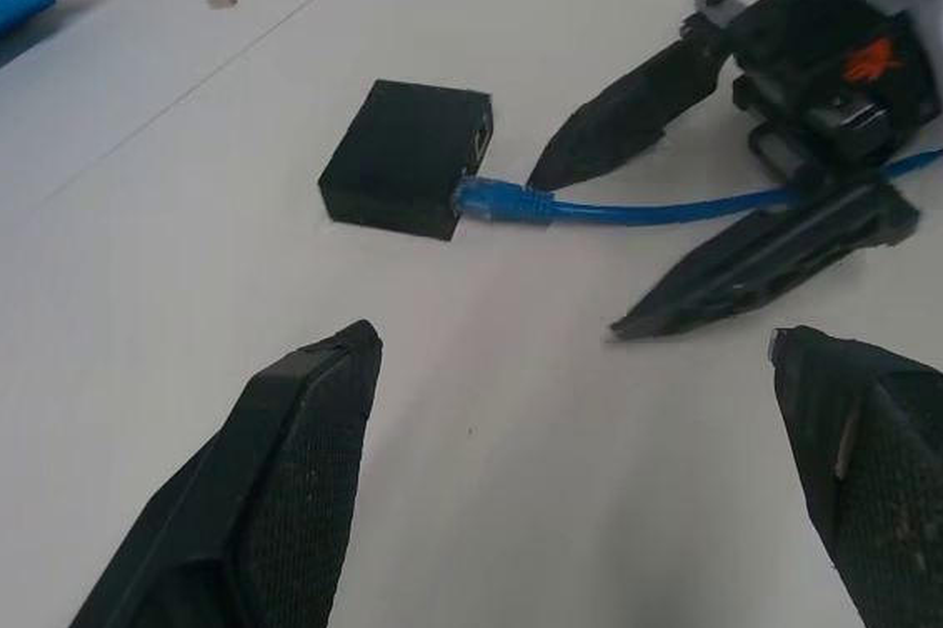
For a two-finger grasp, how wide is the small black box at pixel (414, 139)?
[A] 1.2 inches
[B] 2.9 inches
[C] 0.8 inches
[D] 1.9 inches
[D]
